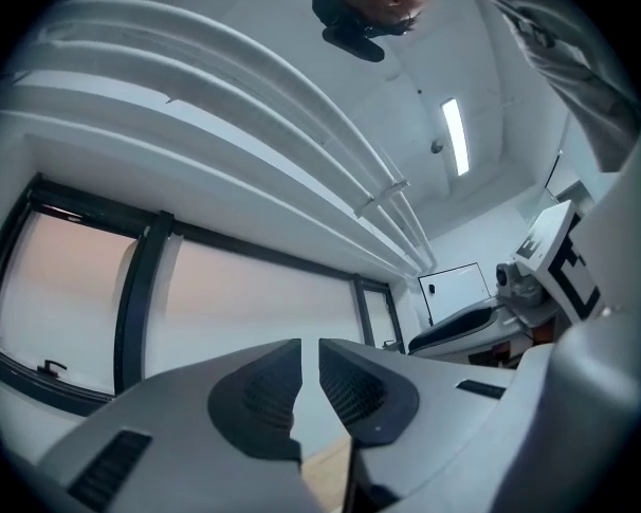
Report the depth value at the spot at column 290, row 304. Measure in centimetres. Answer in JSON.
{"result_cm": 105.0}

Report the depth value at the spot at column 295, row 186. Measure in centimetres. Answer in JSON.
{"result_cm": 90.5}

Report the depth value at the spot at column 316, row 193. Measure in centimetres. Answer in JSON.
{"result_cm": 97.4}

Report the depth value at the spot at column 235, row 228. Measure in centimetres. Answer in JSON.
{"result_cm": 82.6}

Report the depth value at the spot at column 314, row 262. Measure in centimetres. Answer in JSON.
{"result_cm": 135.9}

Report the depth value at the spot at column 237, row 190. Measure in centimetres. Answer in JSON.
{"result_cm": 69.5}

